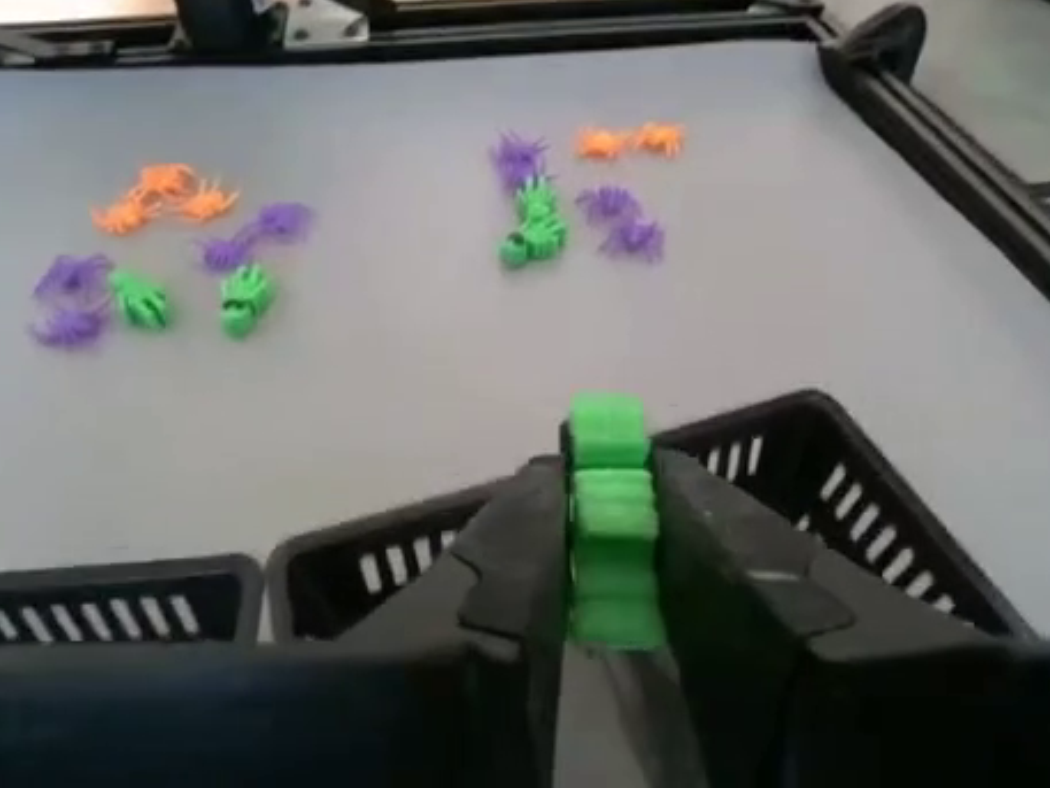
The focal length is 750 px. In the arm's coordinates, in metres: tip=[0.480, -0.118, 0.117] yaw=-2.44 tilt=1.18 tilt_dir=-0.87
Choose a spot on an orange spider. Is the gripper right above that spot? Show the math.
Orange spider: pixel (603, 143)
Where the gripper would land: (605, 500)
Gap right in the picture ≈ 0.027 m
Gap up in the picture ≈ 0.307 m
Picture right, in the arm's axes = (cos(yaw), sin(yaw)) = (cos(-2.44), sin(-2.44)) = (-0.764, -0.645)
Picture up, in the arm's axes = (-sin(yaw), cos(yaw)) = (0.645, -0.764)
Move = gap right · picture right + gap up · picture up = 0.027 · (-0.764, -0.645) + 0.307 · (0.645, -0.764) = (0.177, -0.252) m
Target = tip + move = (0.480, -0.118) + (0.177, -0.252) = (0.657, -0.370) m
Length of the move = √(0.177² + (-0.252)²) = 0.308 m
Lined up (within 0.02 m)? 0.308 ≥ 0.02, so no
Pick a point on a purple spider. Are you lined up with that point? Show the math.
Purple spider: pixel (607, 203)
Where the gripper would land: (605, 500)
Gap right in the picture ≈ 0.026 m
Gap up in the picture ≈ 0.253 m
Picture right, in the arm's axes = (cos(yaw), sin(yaw)) = (cos(-2.44), sin(-2.44)) = (-0.764, -0.645)
Picture up, in the arm's axes = (-sin(yaw), cos(yaw)) = (0.645, -0.764)
Move = gap right · picture right + gap up · picture up = 0.026 · (-0.764, -0.645) + 0.253 · (0.645, -0.764) = (0.143, -0.210) m
Target = tip + move = (0.480, -0.118) + (0.143, -0.210) = (0.623, -0.328) m
Length of the move = √(0.143² + (-0.210)²) = 0.254 m
Lined up (within 0.02 m)? 0.254 ≥ 0.02, so no
